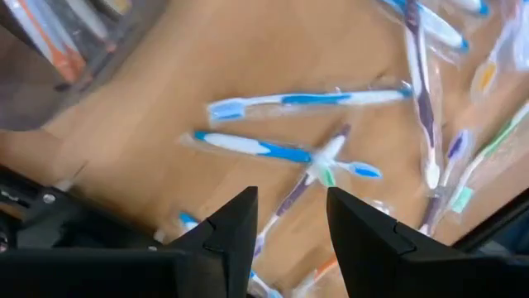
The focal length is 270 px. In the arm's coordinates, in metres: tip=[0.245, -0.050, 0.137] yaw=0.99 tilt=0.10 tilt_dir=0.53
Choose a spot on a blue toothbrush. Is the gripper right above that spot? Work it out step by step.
Blue toothbrush: at (226, 110)
Going straight down, the gripper lands at: (264, 112)
Offset right in the picture ≈ -0.034 m
Offset up in the picture ≈ 0.004 m
Picture right, in the arm's axes = (cos(yaw), sin(yaw)) = (cos(0.99), sin(0.99)) = (0.549, 0.836)
Picture up, in the arm's axes = (-sin(yaw), cos(yaw)) = (-0.836, 0.549)
Move = offset right · picture right + offset up · picture up = -0.034 · (0.549, 0.836) + 0.004 · (-0.836, 0.549) = (-0.022, -0.026) m
Target = tip + move = (0.245, -0.050) + (-0.022, -0.026) = (0.223, -0.076) m
Length of the move = √((-0.022)² + (-0.026)²) = 0.034 m
Lined up (within 0.02 m)? 0.034 ≥ 0.02, so no
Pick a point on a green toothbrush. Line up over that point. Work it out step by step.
Green toothbrush: at (464, 193)
Going straight down, the gripper lands at: (264, 112)
Offset right in the picture ≈ 0.212 m
Offset up in the picture ≈ -0.092 m
Picture right, in the arm's axes = (cos(yaw), sin(yaw)) = (cos(0.99), sin(0.99)) = (0.549, 0.836)
Picture up, in the arm's axes = (-sin(yaw), cos(yaw)) = (-0.836, 0.549)
Move = offset right · picture right + offset up · picture up = 0.212 · (0.549, 0.836) + (-0.092) · (-0.836, 0.549) = (0.193, 0.127) m
Target = tip + move = (0.245, -0.050) + (0.193, 0.127) = (0.438, 0.077) m
Length of the move = √(0.193² + 0.127²) = 0.231 m
Lined up before moving (within 0.02 m)? 0.231 ≥ 0.02, so no
